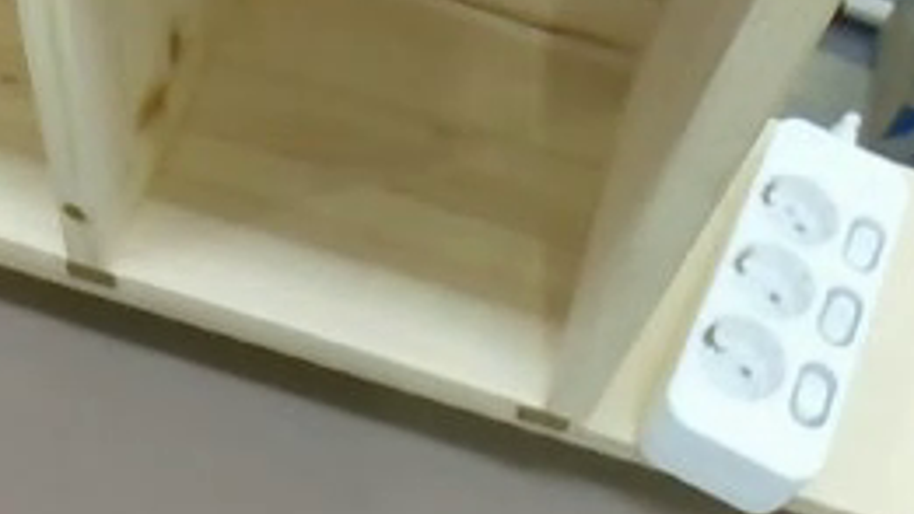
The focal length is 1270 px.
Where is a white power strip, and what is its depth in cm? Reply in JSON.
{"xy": [744, 424], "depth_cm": 48.3}
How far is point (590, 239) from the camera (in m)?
0.522
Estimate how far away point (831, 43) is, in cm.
206.2
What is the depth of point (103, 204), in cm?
45.5
